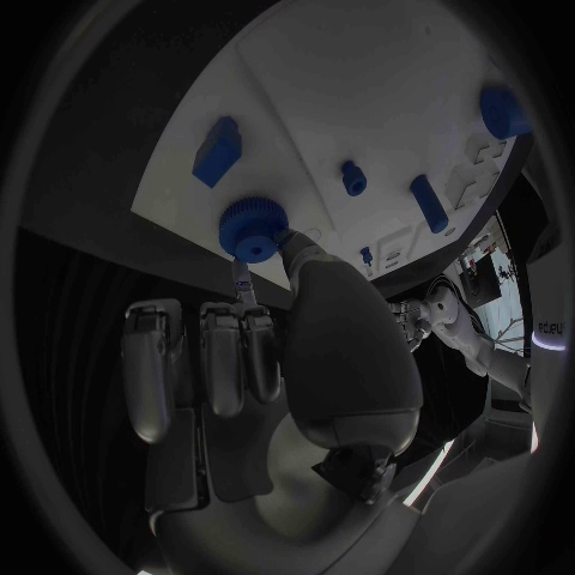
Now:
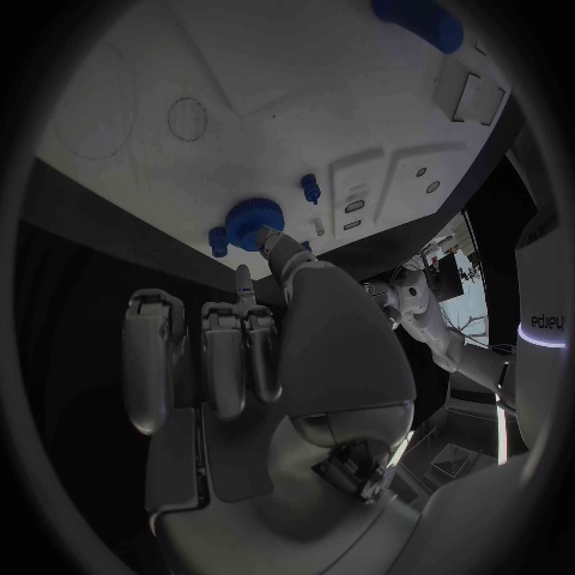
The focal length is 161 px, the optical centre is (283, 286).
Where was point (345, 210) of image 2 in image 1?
[386, 259]
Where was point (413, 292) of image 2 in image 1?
[441, 307]
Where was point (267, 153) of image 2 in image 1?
[345, 243]
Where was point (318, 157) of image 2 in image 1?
[372, 239]
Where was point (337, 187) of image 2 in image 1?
[382, 251]
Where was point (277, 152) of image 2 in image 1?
[350, 242]
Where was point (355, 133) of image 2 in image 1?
[394, 224]
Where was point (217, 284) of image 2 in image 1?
[287, 307]
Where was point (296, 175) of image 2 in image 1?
[358, 248]
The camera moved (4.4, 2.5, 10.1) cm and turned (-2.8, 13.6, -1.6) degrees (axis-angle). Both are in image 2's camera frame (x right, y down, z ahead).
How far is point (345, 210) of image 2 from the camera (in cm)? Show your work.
In image 1: (386, 259)
Lens distortion: too large to triangulate
Depth ≈ 16.9 cm
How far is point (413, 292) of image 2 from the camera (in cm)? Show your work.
In image 1: (441, 307)
Lens distortion: too large to triangulate
Depth ≈ 29.0 cm
